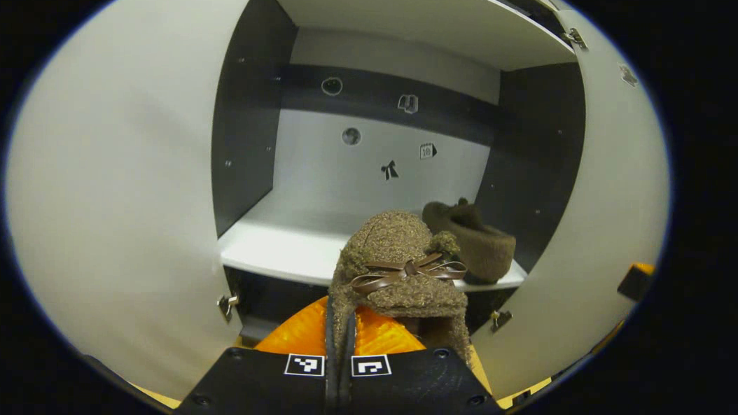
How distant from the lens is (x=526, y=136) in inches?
13.73

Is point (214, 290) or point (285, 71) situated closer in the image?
point (214, 290)

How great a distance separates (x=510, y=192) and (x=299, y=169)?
44.9 centimetres

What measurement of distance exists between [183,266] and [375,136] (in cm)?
41.0

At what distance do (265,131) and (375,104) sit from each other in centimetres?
22.1

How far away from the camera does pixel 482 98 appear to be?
1.353 feet

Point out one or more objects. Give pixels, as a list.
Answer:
- bow (400, 273)

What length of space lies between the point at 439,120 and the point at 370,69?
0.187 m

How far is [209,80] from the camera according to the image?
0.131 metres

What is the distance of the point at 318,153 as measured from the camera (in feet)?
1.432

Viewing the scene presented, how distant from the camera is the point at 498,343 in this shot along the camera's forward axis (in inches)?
11.40

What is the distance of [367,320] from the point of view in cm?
11.0

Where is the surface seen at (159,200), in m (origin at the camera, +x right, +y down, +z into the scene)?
(-0.156, -0.004, 0.113)

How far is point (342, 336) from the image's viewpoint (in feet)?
0.309

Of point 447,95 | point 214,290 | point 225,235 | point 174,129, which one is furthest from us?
point 447,95

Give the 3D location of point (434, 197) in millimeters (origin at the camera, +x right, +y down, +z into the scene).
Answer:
(153, -27, 506)

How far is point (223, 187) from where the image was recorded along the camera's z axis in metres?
0.230

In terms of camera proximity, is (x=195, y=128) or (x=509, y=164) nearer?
(x=195, y=128)
